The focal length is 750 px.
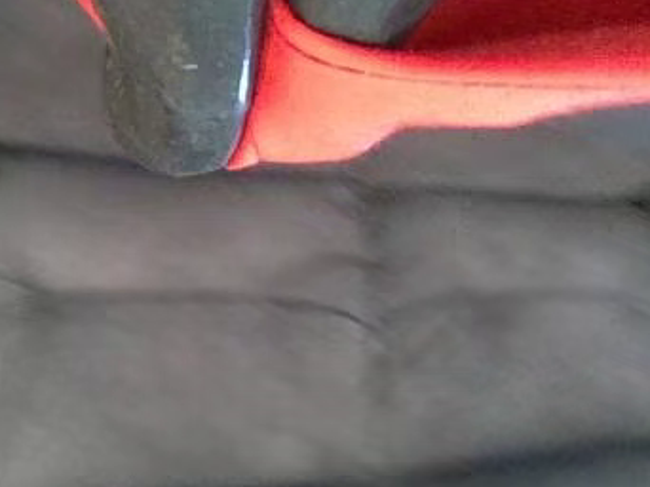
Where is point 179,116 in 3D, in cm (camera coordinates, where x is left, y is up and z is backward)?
(1.4, 1.2, -7.2)

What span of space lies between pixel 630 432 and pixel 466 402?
0.252 metres

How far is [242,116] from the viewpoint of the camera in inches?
2.94

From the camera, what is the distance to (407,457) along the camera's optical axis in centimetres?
86.4

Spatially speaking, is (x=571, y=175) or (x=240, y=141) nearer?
(x=240, y=141)

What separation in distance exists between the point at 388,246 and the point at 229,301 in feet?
0.724

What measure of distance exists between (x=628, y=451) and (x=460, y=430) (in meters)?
0.250

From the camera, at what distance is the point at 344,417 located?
819 millimetres

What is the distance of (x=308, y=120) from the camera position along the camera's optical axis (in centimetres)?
7.5

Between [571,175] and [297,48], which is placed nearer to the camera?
[297,48]

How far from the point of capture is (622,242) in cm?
101.8

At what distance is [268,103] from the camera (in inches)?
2.89

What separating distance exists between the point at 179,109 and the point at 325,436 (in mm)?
763

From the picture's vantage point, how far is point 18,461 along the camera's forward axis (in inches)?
23.34

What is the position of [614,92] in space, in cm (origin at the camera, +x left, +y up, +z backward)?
(-2.7, 1.4, -7.3)

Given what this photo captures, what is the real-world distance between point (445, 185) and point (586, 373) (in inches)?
11.43

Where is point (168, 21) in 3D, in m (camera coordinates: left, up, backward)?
(0.013, 0.018, -0.060)

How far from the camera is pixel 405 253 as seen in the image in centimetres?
87.9

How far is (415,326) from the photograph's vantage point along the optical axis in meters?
0.875

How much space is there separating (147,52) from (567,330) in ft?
3.100

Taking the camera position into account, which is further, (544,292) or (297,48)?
(544,292)
